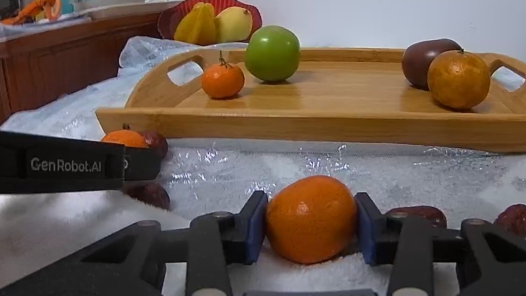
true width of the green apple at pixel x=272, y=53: 55 mm
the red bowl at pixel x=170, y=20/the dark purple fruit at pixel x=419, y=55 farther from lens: the red bowl
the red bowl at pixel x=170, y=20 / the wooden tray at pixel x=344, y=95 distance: 519 mm
